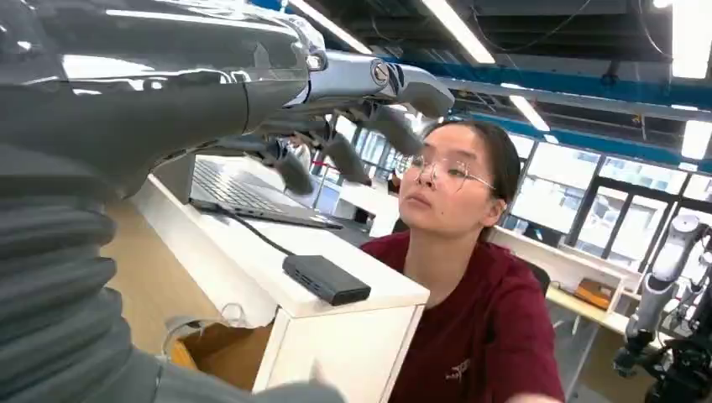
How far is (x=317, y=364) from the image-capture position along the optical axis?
1.053 ft

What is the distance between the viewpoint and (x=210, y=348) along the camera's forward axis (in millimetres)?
546
